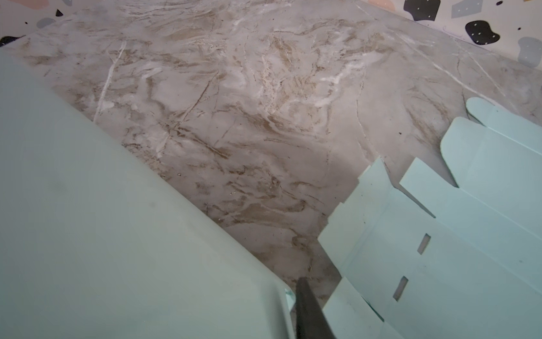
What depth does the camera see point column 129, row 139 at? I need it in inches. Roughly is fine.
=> 10
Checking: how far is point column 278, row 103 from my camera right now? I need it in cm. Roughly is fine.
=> 28
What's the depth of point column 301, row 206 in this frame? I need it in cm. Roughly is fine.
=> 22
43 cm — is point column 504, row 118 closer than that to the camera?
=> yes
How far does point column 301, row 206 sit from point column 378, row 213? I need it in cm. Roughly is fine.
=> 7
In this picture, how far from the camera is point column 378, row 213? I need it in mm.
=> 207
